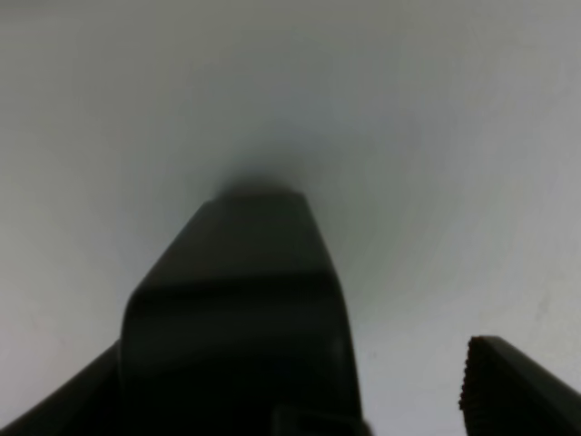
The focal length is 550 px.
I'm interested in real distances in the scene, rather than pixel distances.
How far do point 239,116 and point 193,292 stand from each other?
0.087 metres

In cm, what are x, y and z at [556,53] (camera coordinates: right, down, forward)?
(7.7, -4.7, 16.1)

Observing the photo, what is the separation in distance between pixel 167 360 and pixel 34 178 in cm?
10.5

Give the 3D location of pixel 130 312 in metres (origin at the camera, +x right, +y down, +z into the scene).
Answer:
(-0.024, 0.015, 0.085)

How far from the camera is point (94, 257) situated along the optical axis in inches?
6.70

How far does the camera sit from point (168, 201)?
0.548ft

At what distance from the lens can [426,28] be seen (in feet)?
0.518

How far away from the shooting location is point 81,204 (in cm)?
16.7

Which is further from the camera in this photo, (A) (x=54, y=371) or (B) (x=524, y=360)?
(A) (x=54, y=371)

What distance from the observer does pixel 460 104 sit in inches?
6.42

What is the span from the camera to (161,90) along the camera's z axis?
0.524 feet

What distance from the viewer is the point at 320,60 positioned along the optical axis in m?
0.159

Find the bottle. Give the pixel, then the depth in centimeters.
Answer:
[241,310], 8.4 centimeters

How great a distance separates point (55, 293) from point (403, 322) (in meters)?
0.109

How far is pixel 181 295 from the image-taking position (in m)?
0.086

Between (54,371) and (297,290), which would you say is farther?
(54,371)
